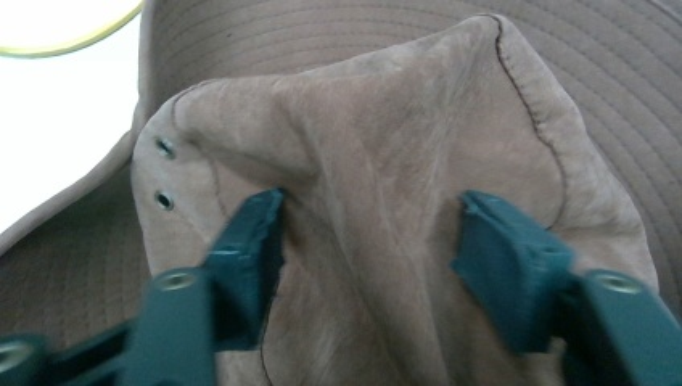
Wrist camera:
Estimate depth: the surface at (595,290).
Answer:
Approximately 2.4 inches.
please estimate depth for the surface at (618,332)
Answer:
Approximately 2.1 inches.
Length of the straight line joining the surface at (597,90) and the surface at (618,332)?
Answer:
Approximately 6.6 inches.
Is the surface at (217,177) out past 3 inches from the camera? Answer yes or no.
Answer:
Yes.
Need to know the nearer one: the surface at (42,166) or the surface at (597,90).
Answer:
The surface at (597,90).
What is the distance between the camera and the surface at (293,63)?
Answer:
Approximately 8.1 inches.
Let me know the depth of the surface at (341,169).
Answer:
Approximately 3.5 inches.
